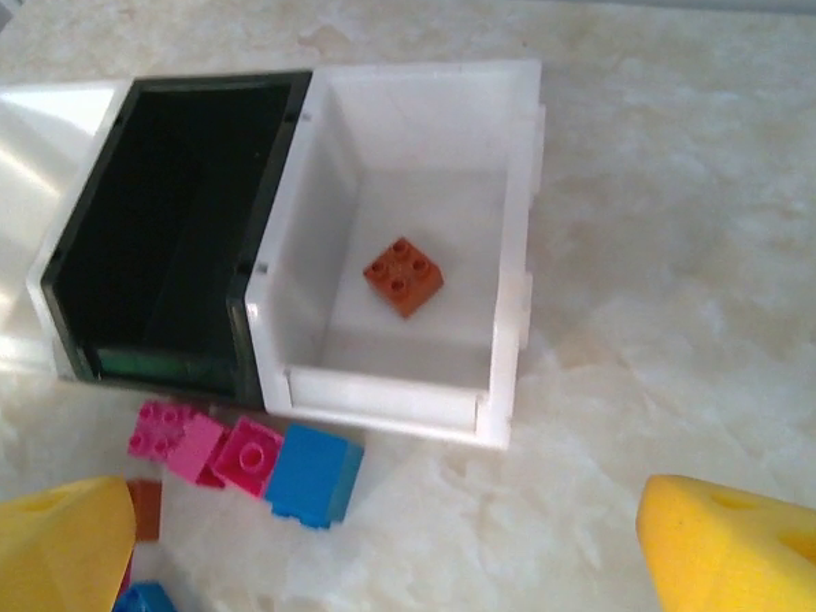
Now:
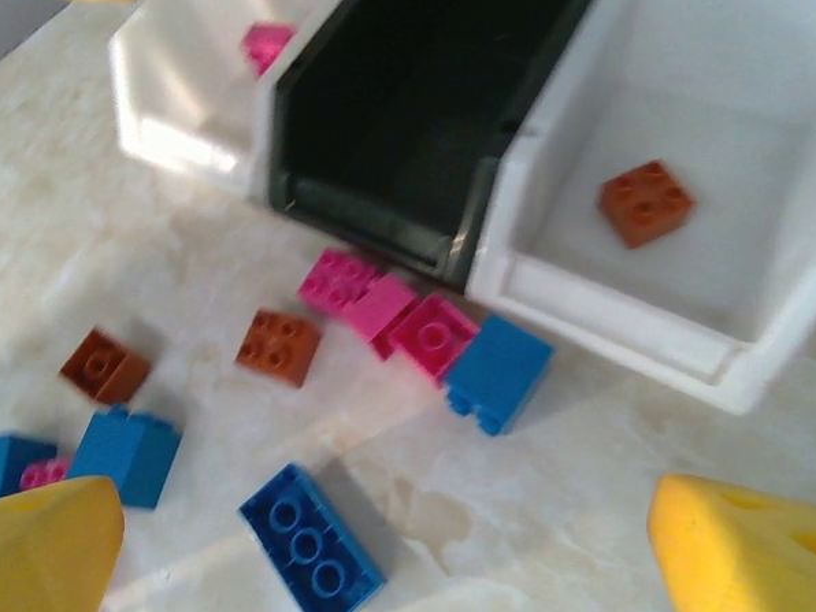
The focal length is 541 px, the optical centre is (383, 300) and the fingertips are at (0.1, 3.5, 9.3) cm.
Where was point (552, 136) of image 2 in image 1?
[285, 261]
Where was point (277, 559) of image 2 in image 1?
out of view
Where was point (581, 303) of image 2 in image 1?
[358, 394]
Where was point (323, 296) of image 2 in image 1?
[150, 448]
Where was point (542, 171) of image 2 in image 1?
[290, 290]
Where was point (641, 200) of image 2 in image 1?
[395, 278]
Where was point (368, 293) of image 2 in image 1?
[184, 436]
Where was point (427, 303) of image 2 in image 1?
[240, 427]
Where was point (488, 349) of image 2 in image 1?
[291, 460]
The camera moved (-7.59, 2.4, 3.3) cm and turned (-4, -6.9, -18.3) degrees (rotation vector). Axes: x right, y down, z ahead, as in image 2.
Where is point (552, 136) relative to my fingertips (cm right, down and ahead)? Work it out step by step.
Same point in image 1: (285, 261)
Lens distortion: small
Corrected for the turn = (285, 261) rotated by (4, 6.9, 18.3) degrees = (373, 206)
Parallax in x = 373 - 552 = -179 px
Pixels from centre = 373 - 383 = -10 px
Depth = (focal length * move right - pixels from centre * move ahead) / parallax = (541 * (-7.59) - (-10) * 3.3) / (-179) = (-4106.19 - (-33)) / (-179) = -4073.19 / (-179) = 22.8 cm
Right of the camera = (x - centre x) * depth / focal length = (552 - 383) * 22.8 / 541 = 7.1 cm
Down from the camera = (y - centre y) * depth / focal length = (136 - 300) * 22.8 / 541 = -6.9 cm
From the fingertips = (right, down, depth) - fingertips = (7.1, -6.9, 22.8) - (0.1, 3.5, 9.3) = (7.0, -10.4, 13.5) cm
Between the fingers? no
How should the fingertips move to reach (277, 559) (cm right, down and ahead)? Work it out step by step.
Same point in image 1: out of view, so can't triangulate
Depth ~ 22.9 cm
Right of the camera = (x - centre x) * depth / focal length = (277 - 383) * 22.9 / 541 = -4.5 cm
Down from the camera = (y - centre y) * depth / focal length = (559 - 300) * 22.9 / 541 = 11.0 cm
From the fingertips = (right, down, depth) - fingertips = (-4.5, 11.0, 22.9) - (0.1, 3.5, 9.3) = (-4.6, 7.5, 13.6) cm
Between the fingers? no
